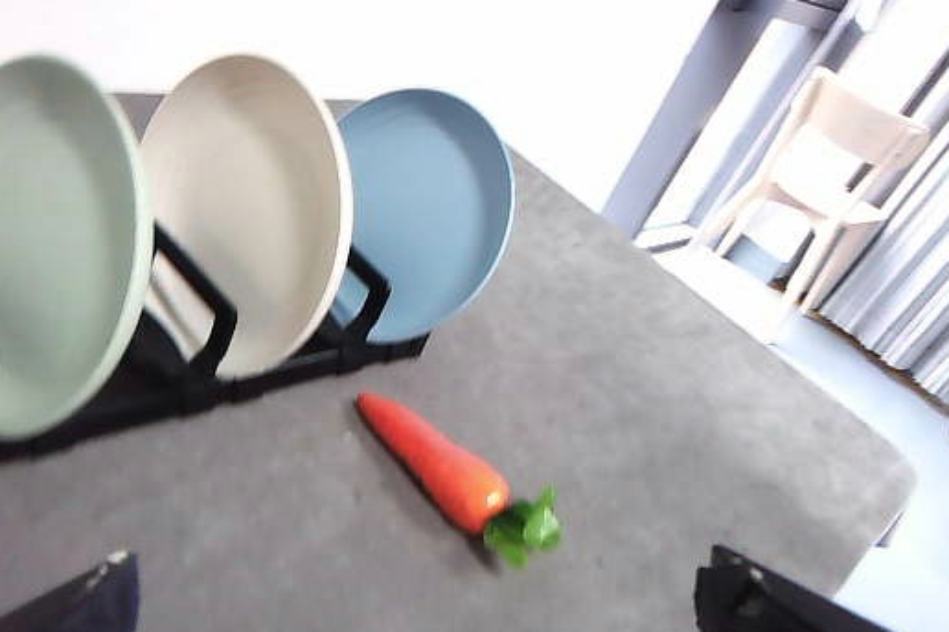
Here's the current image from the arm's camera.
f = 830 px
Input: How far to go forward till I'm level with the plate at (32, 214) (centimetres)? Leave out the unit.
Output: 37
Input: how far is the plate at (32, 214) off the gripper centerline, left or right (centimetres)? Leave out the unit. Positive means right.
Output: -22
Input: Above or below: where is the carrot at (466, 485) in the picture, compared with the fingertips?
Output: Above
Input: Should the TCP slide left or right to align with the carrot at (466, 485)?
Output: right
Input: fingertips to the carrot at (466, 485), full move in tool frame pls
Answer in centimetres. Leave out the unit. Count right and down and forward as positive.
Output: (3, 17, 39)
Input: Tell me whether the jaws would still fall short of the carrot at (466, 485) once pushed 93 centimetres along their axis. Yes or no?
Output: No
